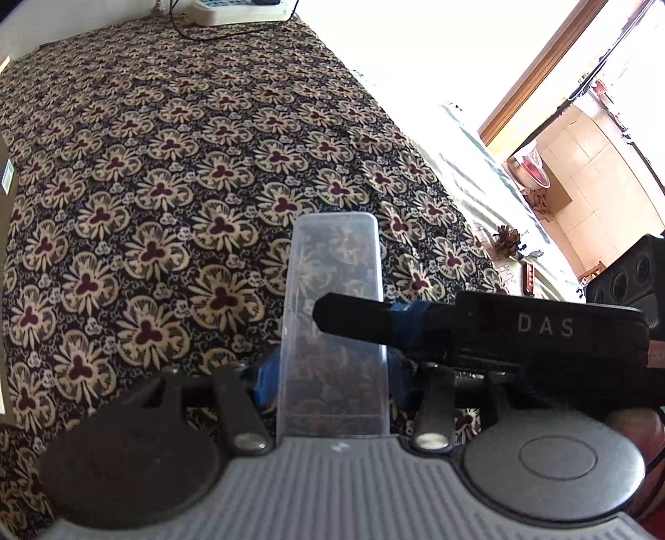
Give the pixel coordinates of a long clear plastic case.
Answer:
(334, 286)

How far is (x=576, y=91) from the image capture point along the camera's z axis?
0.947 metres

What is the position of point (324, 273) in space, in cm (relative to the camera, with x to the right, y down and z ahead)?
(-0.8, -0.1, 13.5)

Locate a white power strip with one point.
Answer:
(241, 10)

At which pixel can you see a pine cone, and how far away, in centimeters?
(506, 241), 45.8 centimeters

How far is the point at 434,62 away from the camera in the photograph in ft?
2.411

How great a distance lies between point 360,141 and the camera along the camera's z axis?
0.280m

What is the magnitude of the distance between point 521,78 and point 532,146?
25.09 inches

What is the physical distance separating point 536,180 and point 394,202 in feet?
5.697

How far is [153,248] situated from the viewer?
165 mm

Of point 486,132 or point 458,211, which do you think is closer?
point 458,211

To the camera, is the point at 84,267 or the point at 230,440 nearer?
the point at 230,440

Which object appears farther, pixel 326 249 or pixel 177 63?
pixel 177 63

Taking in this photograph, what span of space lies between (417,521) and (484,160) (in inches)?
28.72

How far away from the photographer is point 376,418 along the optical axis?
118mm

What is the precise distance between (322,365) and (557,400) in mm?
89

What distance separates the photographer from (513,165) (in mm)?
1505

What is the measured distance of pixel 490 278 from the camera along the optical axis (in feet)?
0.836

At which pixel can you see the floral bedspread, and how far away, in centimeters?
[166, 199], 18.2 centimeters

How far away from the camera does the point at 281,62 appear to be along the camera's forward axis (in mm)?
315

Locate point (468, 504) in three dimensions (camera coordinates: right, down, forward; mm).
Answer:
(23, 41, 42)
